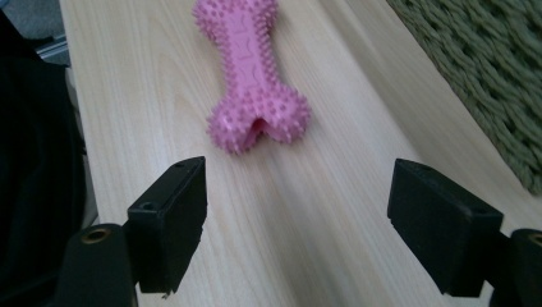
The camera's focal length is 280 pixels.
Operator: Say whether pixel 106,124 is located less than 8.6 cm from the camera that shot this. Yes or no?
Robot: no
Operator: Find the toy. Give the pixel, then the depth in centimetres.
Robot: 252,77, 15.9 cm
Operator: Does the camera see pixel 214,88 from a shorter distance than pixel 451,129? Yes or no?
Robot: no
